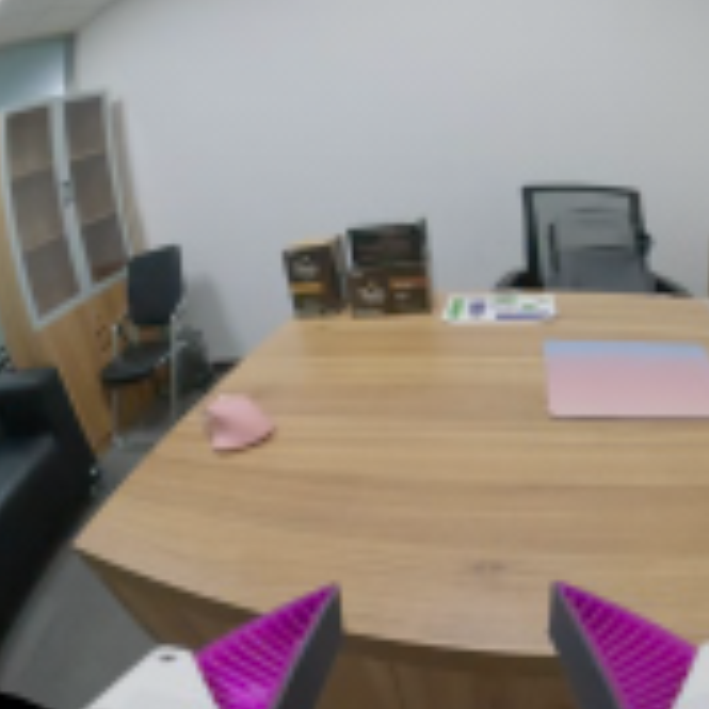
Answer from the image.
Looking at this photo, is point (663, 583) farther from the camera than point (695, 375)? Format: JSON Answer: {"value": false}
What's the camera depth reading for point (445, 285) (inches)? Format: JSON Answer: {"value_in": 82.9}
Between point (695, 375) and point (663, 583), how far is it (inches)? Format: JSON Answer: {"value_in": 14.3}
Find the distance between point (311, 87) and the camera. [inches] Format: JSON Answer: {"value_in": 74.8}
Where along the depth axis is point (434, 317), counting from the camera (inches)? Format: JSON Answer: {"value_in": 32.6}
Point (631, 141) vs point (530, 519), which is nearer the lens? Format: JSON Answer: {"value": "point (530, 519)"}
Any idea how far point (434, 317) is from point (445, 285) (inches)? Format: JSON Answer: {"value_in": 52.4}
